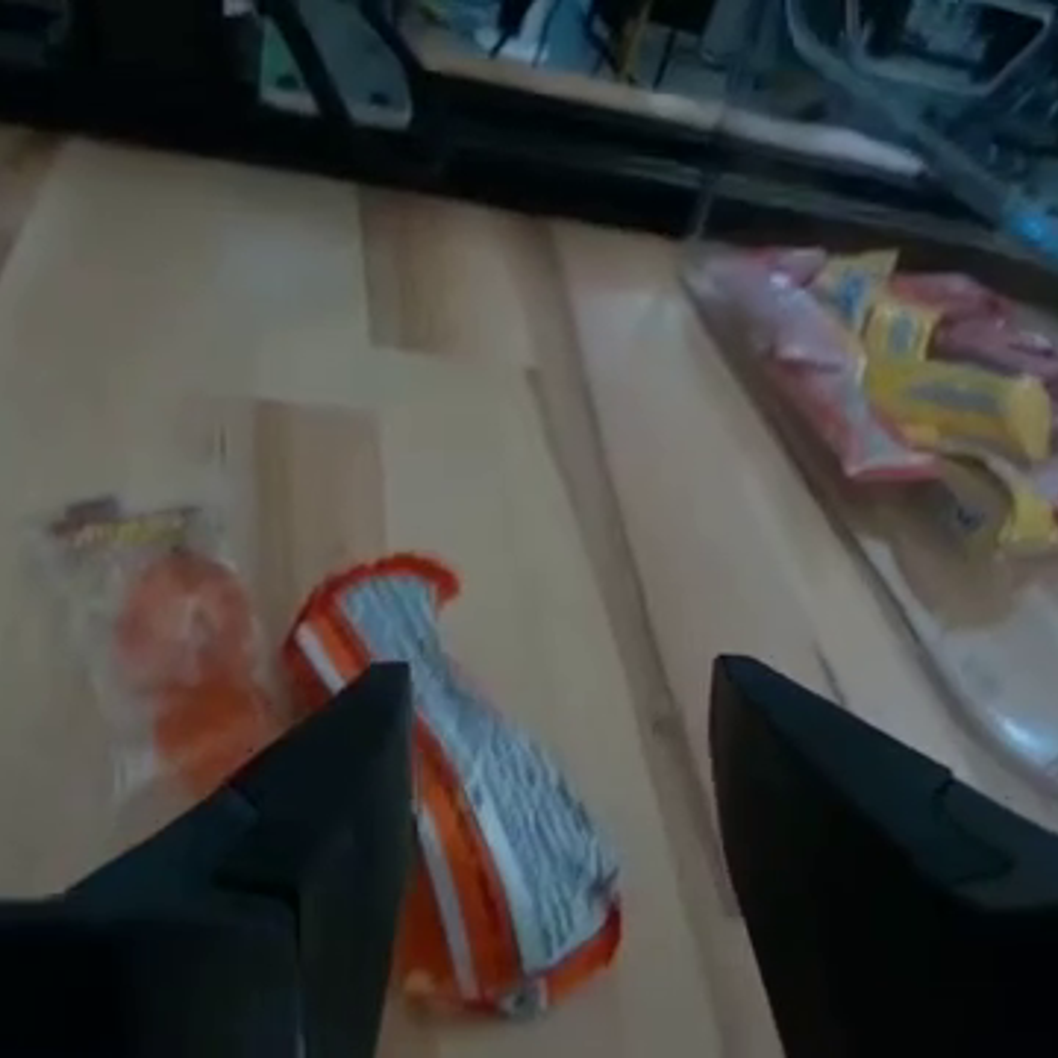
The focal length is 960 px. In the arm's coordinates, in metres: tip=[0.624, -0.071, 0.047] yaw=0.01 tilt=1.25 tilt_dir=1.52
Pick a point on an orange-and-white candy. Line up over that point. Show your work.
Orange-and-white candy: at (456, 794)
Where the gripper would land: (478, 842)
Gap right in the image: about -0.004 m
Gap up in the image: about 0.006 m
Image right, in the arm's axes = (cos(yaw), sin(yaw)) = (cos(0.01), sin(0.01)) = (1.000, 0.010)
Image up, in the arm's axes = (-sin(yaw), cos(yaw)) = (-0.010, 1.000)
Move = gap right * image right + gap up * image up = -0.004 * (1.000, 0.010) + 0.006 * (-0.010, 1.000) = (-0.004, 0.006) m
New position = tip + move = (0.624, -0.071) + (-0.004, 0.006) = (0.620, -0.065) m
Length of the move = sqrt((-0.004)^2 + 0.006^2) = 0.007 m
Lined up before moving (within 0.02 m)? 0.007 < 0.02, so yes
